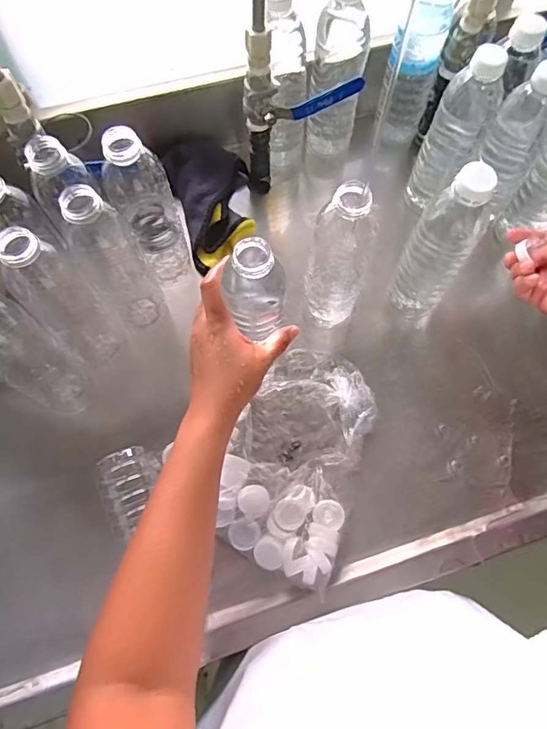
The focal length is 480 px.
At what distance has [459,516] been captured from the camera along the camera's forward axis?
50.6cm

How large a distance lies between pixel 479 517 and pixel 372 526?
0.373 feet

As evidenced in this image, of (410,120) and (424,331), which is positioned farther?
(410,120)

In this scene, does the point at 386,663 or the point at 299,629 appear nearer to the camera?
the point at 386,663

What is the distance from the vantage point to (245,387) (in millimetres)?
419

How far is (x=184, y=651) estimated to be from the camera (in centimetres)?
33.8

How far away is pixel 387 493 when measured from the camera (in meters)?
0.515

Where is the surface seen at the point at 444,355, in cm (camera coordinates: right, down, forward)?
(20.5, -1.1, 57.3)

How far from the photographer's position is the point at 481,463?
52.1cm

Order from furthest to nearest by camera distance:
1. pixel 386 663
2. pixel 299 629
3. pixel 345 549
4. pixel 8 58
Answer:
1. pixel 8 58
2. pixel 345 549
3. pixel 299 629
4. pixel 386 663

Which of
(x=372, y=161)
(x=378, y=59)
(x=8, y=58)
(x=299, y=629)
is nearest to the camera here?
(x=299, y=629)

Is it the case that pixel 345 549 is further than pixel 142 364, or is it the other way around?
pixel 142 364

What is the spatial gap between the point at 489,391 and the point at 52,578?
0.530 m

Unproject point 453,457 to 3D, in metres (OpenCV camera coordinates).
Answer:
(0.198, 0.102, 0.526)

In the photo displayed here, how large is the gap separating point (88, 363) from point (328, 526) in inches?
12.70

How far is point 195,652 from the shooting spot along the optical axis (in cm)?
34.5

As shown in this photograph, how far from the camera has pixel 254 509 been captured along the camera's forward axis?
489 mm

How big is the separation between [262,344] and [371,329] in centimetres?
19.4

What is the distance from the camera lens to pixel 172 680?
323 millimetres

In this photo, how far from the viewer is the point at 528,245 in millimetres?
495

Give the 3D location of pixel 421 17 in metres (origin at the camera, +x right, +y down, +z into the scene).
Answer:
(0.179, -0.421, 0.579)

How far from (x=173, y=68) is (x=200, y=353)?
445 millimetres

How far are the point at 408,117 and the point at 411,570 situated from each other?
573mm
